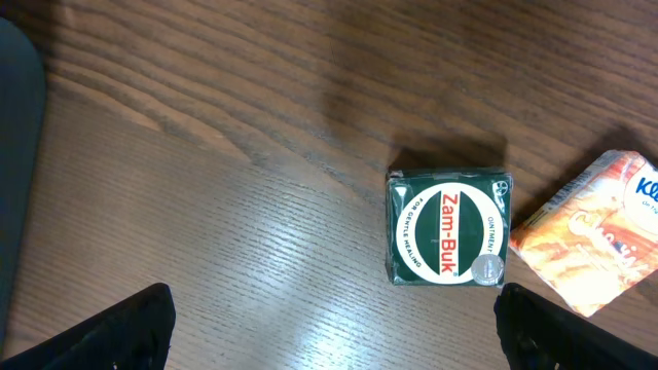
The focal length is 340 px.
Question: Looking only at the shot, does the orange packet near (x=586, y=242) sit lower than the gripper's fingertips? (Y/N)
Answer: N.

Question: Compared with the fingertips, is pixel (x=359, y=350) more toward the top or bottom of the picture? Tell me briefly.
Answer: Pixel (x=359, y=350) is nearer the bottom of the picture than the fingertips.

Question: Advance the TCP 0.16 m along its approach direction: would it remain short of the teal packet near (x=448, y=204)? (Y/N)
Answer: N.

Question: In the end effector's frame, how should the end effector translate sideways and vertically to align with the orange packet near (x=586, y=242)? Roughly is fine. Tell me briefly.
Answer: Go 0.13 m to the right and 0.03 m down.

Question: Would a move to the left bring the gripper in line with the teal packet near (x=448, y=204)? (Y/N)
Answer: N.

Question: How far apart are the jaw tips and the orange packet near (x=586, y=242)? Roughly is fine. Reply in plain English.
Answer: Distance from the fingertips to the orange packet near (x=586, y=242): 0.15 m.

